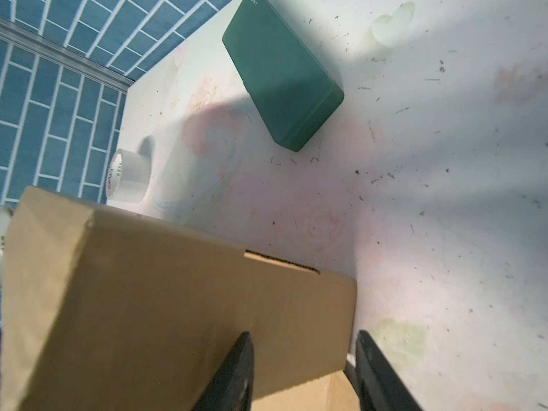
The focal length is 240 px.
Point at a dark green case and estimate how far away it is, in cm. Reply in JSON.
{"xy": [292, 90], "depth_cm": 21.5}
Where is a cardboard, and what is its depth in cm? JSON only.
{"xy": [132, 300], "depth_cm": 6.6}
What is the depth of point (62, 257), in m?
0.062
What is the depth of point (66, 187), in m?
0.620
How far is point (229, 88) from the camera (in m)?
0.334
